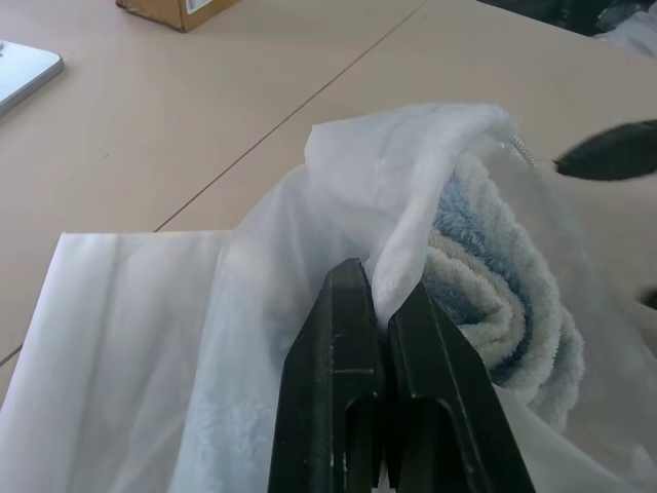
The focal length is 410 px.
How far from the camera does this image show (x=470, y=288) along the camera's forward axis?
8.6 centimetres

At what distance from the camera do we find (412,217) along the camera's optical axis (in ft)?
0.234

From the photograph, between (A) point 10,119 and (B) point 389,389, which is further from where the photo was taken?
(A) point 10,119

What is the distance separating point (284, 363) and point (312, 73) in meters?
0.330

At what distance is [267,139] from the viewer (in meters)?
0.278

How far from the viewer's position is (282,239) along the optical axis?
0.333ft

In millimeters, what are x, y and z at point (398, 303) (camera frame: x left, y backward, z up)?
(-12, -69, -9)

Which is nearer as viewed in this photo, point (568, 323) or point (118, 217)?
point (568, 323)

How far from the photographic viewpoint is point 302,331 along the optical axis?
6.8 centimetres

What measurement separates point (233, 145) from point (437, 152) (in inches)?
8.68

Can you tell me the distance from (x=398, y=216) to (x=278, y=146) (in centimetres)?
21.2

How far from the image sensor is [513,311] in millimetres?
88

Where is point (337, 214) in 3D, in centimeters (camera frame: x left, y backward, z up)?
(-0.2, -9.6, 0.8)

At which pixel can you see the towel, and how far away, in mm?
[482,298], 86 mm

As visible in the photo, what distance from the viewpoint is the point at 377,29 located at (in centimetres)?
41.5

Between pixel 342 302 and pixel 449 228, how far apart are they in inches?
1.51

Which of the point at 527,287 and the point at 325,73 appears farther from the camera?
the point at 325,73

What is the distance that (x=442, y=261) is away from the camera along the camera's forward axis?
8.6cm
